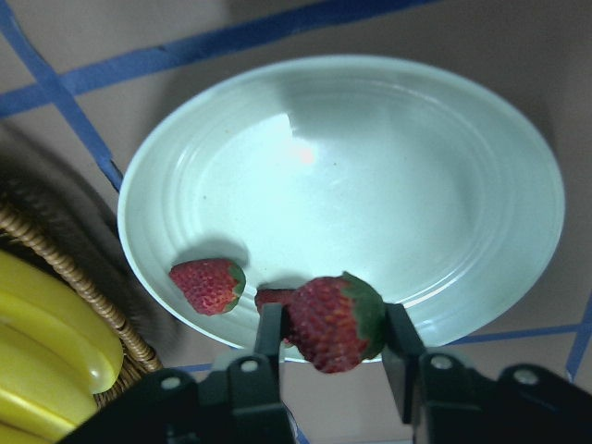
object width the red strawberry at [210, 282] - 32 mm.
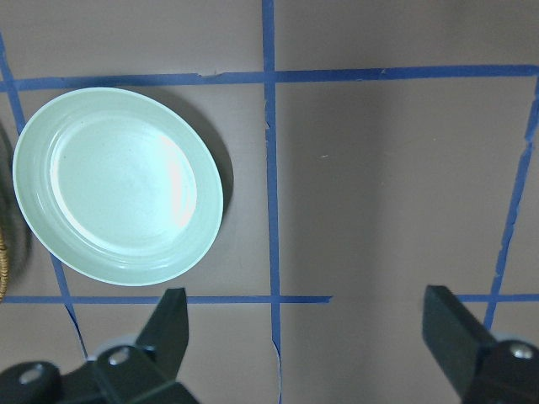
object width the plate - 195 mm.
